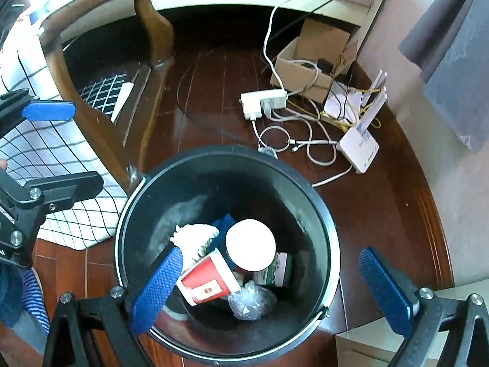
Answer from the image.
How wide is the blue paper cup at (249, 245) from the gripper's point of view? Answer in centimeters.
about 7.0 centimeters
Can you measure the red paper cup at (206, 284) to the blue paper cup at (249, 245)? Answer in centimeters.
about 8.5 centimeters
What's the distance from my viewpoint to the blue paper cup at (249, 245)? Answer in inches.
about 11.4 inches
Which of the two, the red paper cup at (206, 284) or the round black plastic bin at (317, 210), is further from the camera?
the red paper cup
